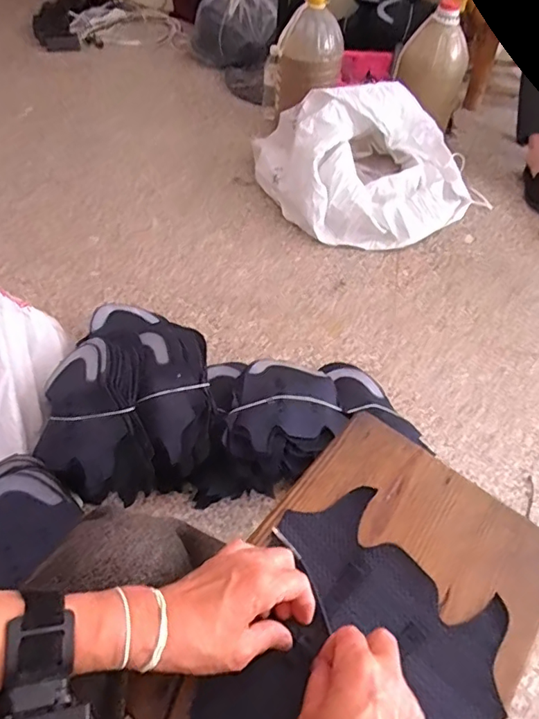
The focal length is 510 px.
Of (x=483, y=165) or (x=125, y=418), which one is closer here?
(x=125, y=418)

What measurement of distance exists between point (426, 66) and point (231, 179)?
633 millimetres

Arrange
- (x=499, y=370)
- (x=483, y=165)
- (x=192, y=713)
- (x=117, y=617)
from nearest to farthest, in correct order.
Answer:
(x=117, y=617) → (x=192, y=713) → (x=499, y=370) → (x=483, y=165)

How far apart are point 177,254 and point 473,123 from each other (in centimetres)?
119.3

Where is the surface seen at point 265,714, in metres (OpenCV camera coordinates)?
(-0.003, 0.256, 0.368)

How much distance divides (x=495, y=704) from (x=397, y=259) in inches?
42.20

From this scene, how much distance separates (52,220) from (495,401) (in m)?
1.12

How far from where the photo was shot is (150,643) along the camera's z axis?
1.025ft

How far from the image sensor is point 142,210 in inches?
53.10

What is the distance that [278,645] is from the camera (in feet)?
1.25

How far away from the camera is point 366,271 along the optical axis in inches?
50.20

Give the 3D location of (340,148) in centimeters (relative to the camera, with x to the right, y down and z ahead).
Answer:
(18.4, -54.6, 131.9)

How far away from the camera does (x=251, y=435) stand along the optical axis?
0.79 m

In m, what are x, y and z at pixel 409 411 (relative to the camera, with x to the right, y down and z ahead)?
(0.283, 0.106, 1.033)

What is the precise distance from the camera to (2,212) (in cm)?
127.8

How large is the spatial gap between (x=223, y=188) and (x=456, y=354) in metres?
0.80

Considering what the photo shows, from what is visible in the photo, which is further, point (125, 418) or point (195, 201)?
point (195, 201)

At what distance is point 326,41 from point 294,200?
49.8 cm

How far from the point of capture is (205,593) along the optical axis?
34.4 centimetres

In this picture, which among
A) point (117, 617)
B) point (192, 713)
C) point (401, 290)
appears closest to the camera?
point (117, 617)

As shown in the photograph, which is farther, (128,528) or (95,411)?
(95,411)

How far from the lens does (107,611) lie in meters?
0.31

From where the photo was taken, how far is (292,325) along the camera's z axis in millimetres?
1153
